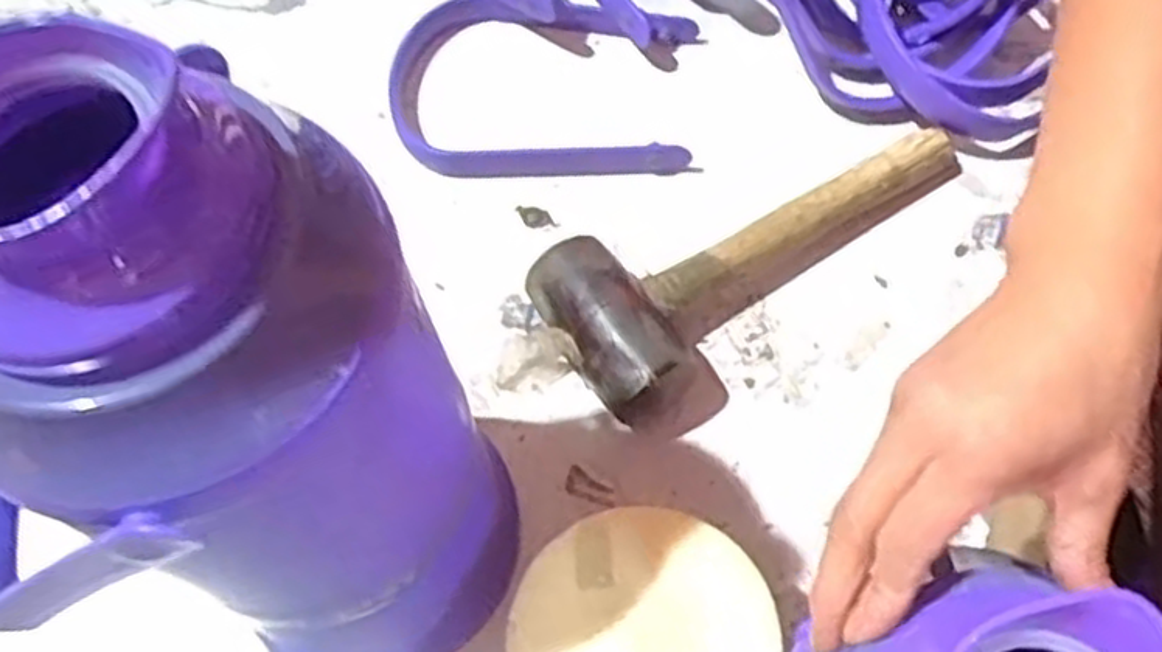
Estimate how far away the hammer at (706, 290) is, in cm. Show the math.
Edges: (531, 303), (960, 171)
True size across the view ≈ 27.2 cm
Size in pixels = √((960 - 531)² + (303 - 171)²) = 449 px
Focal length ≈ 1040 px
Distance from the camera = focal length · true size / size in pixels = 1040 · 27.2 / 449 = 63.0 cm
